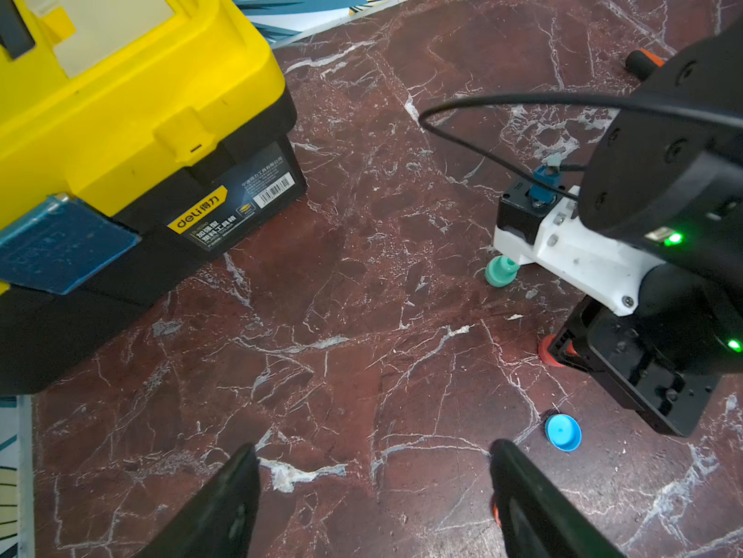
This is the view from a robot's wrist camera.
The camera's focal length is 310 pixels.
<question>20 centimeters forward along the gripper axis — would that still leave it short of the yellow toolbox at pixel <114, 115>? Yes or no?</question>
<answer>no</answer>
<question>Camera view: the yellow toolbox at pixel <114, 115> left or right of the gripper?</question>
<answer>left</answer>
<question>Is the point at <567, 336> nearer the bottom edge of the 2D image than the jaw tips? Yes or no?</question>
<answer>no</answer>
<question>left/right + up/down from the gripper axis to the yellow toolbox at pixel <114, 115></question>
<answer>left: 14.8 centimeters; up: 8.5 centimeters</answer>
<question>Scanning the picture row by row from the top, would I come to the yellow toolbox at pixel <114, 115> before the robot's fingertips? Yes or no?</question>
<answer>yes</answer>
